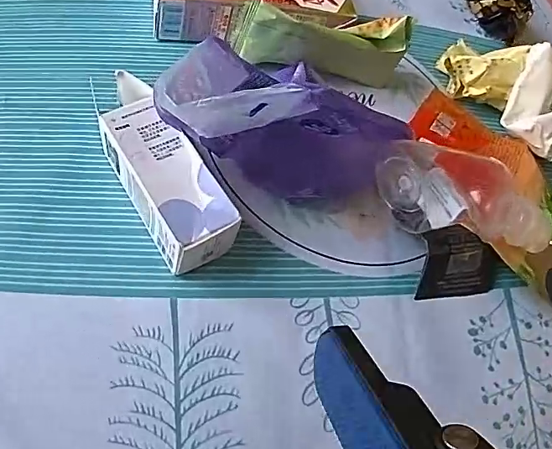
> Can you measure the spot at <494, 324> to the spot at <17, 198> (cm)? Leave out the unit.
28.5
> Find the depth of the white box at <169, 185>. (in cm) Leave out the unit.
23.7
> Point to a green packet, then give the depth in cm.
<328, 39>, 29.8 cm
